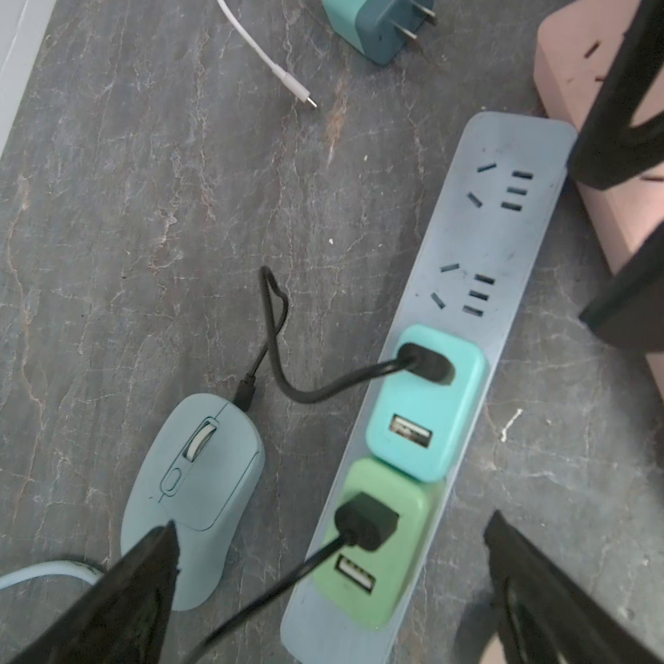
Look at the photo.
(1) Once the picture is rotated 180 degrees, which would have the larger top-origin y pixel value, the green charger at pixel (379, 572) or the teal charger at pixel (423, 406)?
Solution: the teal charger
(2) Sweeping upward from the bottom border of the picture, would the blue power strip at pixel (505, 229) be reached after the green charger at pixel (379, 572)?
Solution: yes
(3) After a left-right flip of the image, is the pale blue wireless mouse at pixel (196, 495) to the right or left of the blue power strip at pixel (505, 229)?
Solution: right
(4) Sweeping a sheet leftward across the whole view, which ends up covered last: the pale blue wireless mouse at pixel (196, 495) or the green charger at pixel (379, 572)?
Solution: the pale blue wireless mouse
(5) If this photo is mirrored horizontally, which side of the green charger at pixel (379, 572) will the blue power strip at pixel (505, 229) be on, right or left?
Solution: left
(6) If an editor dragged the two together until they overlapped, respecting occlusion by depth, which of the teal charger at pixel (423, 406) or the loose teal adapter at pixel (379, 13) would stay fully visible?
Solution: the teal charger
